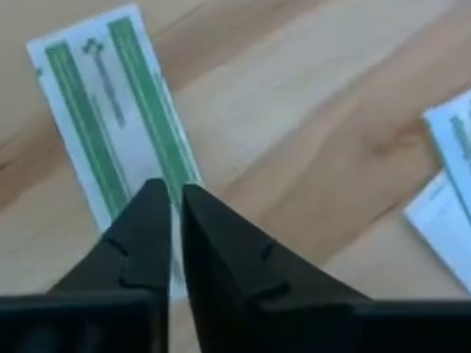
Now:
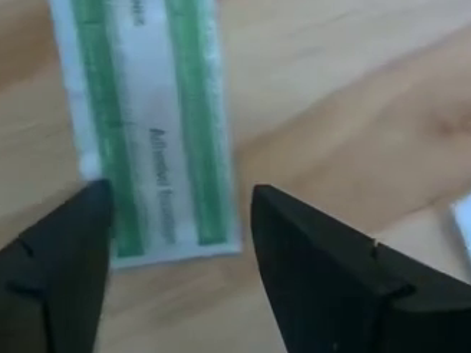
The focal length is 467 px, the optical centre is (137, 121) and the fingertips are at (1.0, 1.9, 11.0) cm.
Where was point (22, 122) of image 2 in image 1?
[52, 211]
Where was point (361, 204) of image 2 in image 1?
[329, 221]
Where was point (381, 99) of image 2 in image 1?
[320, 136]
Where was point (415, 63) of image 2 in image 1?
[339, 103]
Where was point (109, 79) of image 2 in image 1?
[110, 169]
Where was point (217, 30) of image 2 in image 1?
[178, 116]
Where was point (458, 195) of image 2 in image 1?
[410, 199]
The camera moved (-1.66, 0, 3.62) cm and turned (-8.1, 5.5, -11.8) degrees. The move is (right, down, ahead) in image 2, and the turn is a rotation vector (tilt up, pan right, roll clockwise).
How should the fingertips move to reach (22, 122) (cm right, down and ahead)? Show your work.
Same point in image 1: (52, 211)
Lens distortion: small
Corrected for the turn = (52, 211) rotated by (8.1, -5.5, 11.8) degrees = (-4, 122)
Disparity in x = -4 − 22 = -26 px
Pixels from centre = -4 − 137 = -141 px
Depth = (focal length × move right − pixels from centre × move ahead) ÷ disparity = (467 × (-1.66) − (-141) × 3.62) ÷ (-26) = (-775.22 − (-510.42)) ÷ (-26) = -264.8 ÷ (-26) = 10.2 cm
Right of the camera = (x − centre x) × depth ÷ focal length = (22 − 137) × 10.2 ÷ 467 = -2.5 cm
Down from the camera = (y − centre y) × depth ÷ focal length = (122 − 121) × 10.2 ÷ 467 = 0.0 cm
From the fingertips = (right, down, depth) − fingertips = (-2.5, 0.0, 10.2) − (1.0, 1.9, 11.0) = (-3.5, -1.9, -0.8) cm
If I closed now, would that point be between the fingertips? no
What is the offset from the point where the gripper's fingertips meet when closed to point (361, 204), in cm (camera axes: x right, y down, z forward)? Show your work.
Same point in image 1: (329, 221)
Lens distortion: small
Corrected for the turn = (329, 221) rotated by (8.1, -5.5, 11.8) degrees = (258, 182)
Disparity in x = 258 − 361 = -103 px
Pixels from centre = 258 − 137 = 121 px
Depth = (focal length × move right − pixels from centre × move ahead) ÷ disparity = (467 × (-1.66) − 121 × 3.62) ÷ (-103) = (-775.22 − 438.02) ÷ (-103) = -1213.24 ÷ (-103) = 11.8 cm
Right of the camera = (x − centre x) × depth ÷ focal length = (361 − 137) × 11.8 ÷ 467 = 5.7 cm
Down from the camera = (y − centre y) × depth ÷ focal length = (204 − 121) × 11.8 ÷ 467 = 2.1 cm
From the fingertips = (right, down, depth) − fingertips = (5.7, 2.1, 11.8) − (1.0, 1.9, 11.0) = (4.7, 0.2, 0.8) cm
If I closed now, would that point be between the fingertips? maybe
